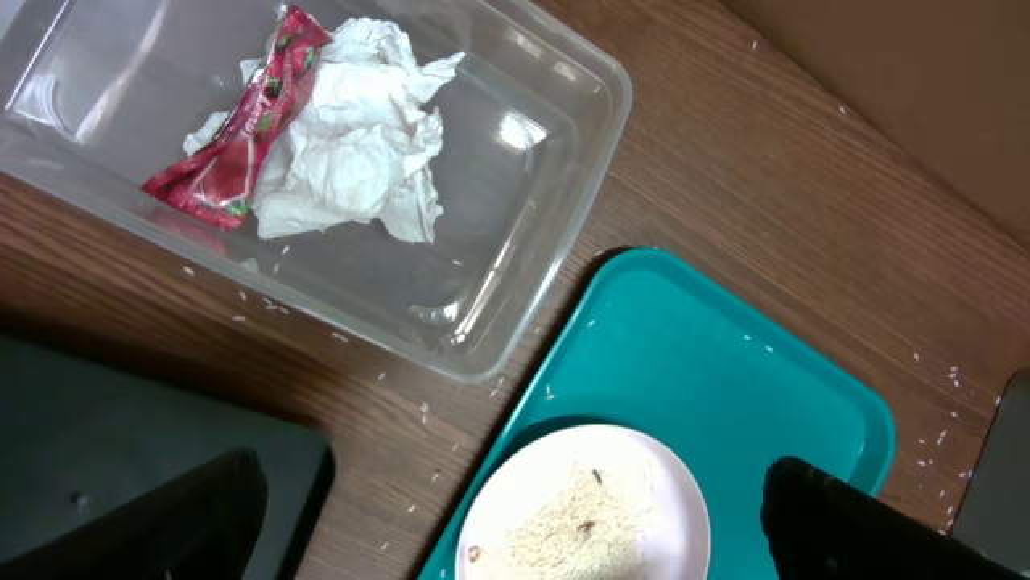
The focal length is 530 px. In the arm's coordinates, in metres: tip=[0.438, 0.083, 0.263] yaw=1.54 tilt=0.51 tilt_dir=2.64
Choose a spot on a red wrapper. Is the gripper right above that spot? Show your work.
Red wrapper: pixel (205, 186)
Going straight down, the gripper lands at: (428, 354)
Gap right in the picture ≈ -0.121 m
Gap up in the picture ≈ 0.089 m
Picture right, in the arm's axes = (cos(yaw), sin(yaw)) = (cos(1.54), sin(1.54)) = (0.031, 1.000)
Picture up, in the arm's axes = (-sin(yaw), cos(yaw)) = (-1.000, 0.031)
Move = gap right * picture right + gap up * picture up = -0.121 * (0.031, 1.000) + 0.089 * (-1.000, 0.031) = (-0.093, -0.118) m
Target = tip + move = (0.438, 0.083) + (-0.093, -0.118) = (0.345, -0.035) m
Length of the move = sqrt((-0.093)^2 + (-0.118)^2) = 0.150 m
Lined up (within 0.02 m)? 0.150 >= 0.02, so no
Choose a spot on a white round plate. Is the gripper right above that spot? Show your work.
White round plate: pixel (527, 482)
Going straight down, the gripper lands at: (428, 354)
Gap right in the picture ≈ 0.076 m
Gap up in the picture ≈ -0.102 m
Picture right, in the arm's axes = (cos(yaw), sin(yaw)) = (cos(1.54), sin(1.54)) = (0.031, 1.000)
Picture up, in the arm's axes = (-sin(yaw), cos(yaw)) = (-1.000, 0.031)
Move = gap right * picture right + gap up * picture up = 0.076 * (0.031, 1.000) + (-0.102) * (-1.000, 0.031) = (0.104, 0.073) m
Target = tip + move = (0.438, 0.083) + (0.104, 0.073) = (0.542, 0.156) m
Length of the move = sqrt(0.104^2 + 0.073^2) = 0.127 m
Lined up (within 0.02 m)? 0.127 >= 0.02, so no
